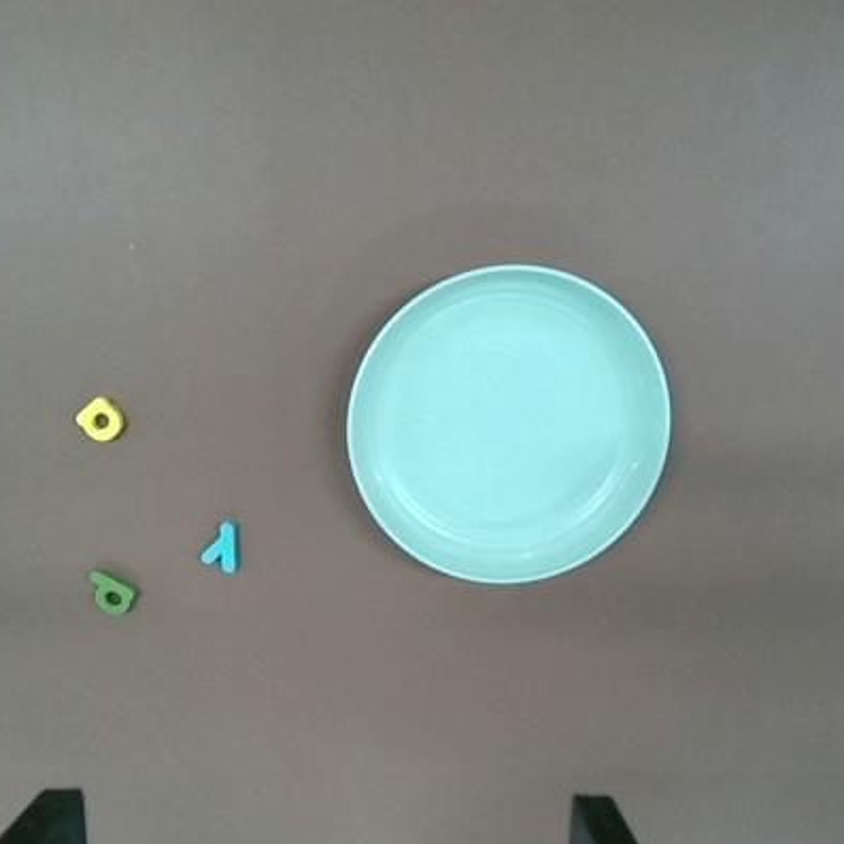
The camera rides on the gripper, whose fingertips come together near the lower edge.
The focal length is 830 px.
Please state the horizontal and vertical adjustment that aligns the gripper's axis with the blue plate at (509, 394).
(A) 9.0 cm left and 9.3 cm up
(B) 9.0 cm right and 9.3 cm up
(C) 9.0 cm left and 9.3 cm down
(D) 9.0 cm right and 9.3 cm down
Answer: B
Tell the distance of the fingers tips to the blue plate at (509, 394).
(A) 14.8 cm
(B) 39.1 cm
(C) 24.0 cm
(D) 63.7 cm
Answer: B
